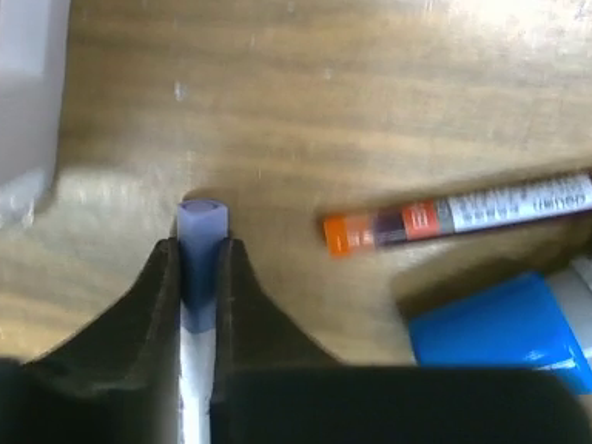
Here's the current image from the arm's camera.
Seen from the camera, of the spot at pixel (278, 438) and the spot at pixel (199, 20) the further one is the spot at pixel (199, 20).
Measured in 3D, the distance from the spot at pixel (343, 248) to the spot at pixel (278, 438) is 11.4 centimetres.
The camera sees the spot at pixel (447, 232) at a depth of 14.0 centimetres.
